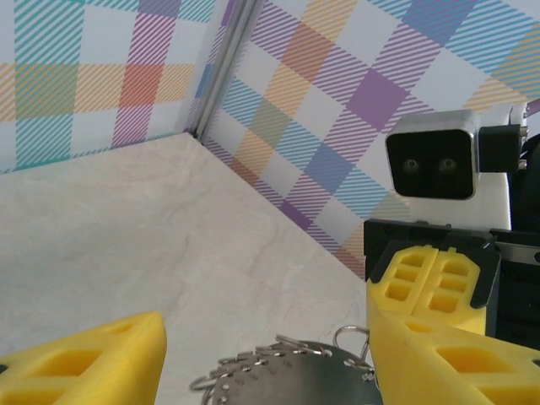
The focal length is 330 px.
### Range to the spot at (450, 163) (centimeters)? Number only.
16.8

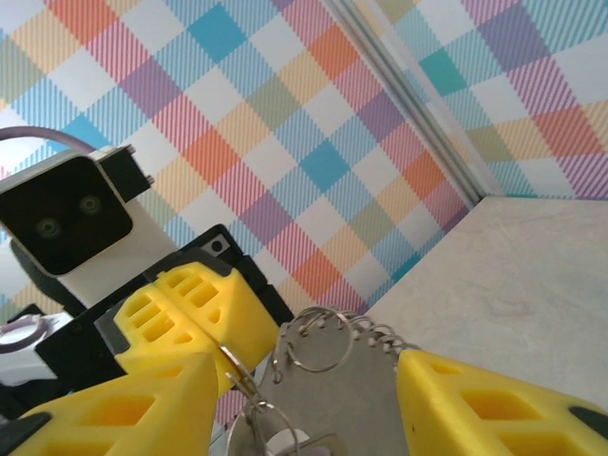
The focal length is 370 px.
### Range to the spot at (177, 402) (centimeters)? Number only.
6.9

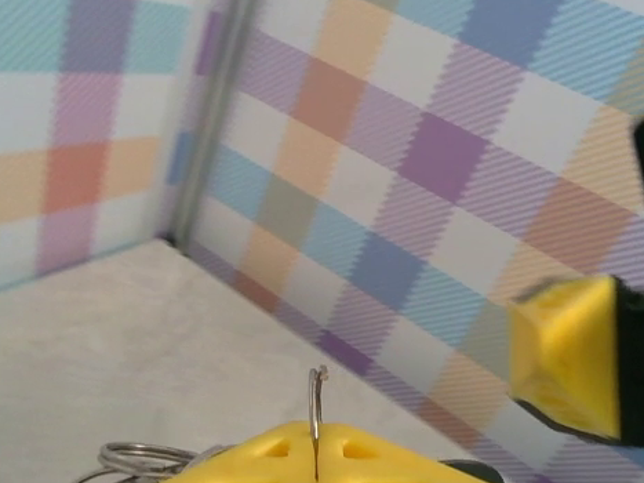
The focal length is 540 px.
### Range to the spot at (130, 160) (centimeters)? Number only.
73.3

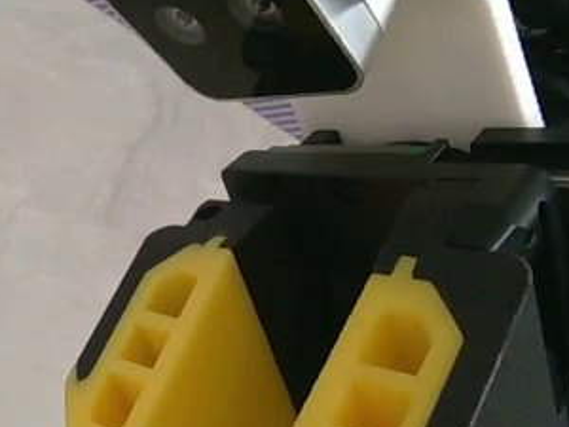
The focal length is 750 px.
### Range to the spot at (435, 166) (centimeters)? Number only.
13.7

